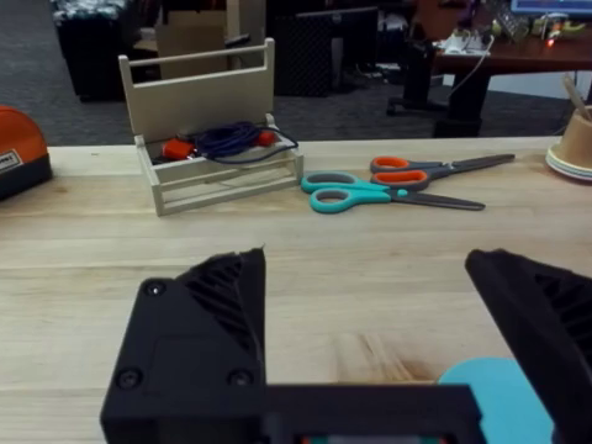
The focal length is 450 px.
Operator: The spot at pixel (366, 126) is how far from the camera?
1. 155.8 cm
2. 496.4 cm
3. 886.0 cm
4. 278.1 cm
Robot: 4. 278.1 cm
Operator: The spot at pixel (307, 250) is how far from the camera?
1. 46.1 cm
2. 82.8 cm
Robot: 1. 46.1 cm
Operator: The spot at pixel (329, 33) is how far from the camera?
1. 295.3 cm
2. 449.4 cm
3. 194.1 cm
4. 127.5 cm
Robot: 1. 295.3 cm
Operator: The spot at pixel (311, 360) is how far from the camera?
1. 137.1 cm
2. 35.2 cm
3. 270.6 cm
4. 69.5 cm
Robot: 2. 35.2 cm
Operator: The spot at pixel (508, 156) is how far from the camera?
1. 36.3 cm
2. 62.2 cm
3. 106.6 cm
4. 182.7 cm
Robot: 2. 62.2 cm
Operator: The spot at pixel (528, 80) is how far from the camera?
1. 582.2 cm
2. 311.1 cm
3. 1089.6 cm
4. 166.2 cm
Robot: 2. 311.1 cm
